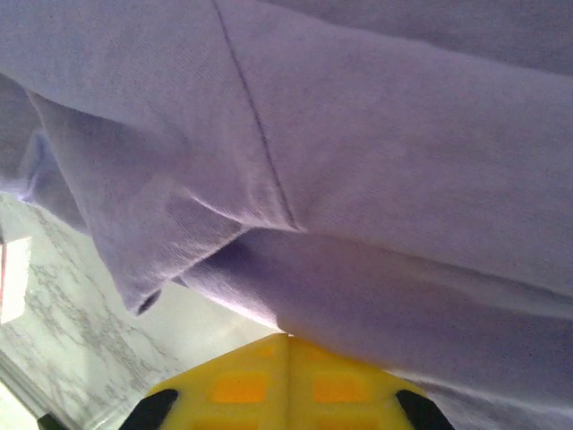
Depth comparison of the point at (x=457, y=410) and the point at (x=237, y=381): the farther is the point at (x=457, y=410).
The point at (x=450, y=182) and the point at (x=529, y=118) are 0.016 metres apart.
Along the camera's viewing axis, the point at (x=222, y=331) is 0.143 metres out.
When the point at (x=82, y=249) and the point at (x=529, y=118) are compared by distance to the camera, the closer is the point at (x=529, y=118).
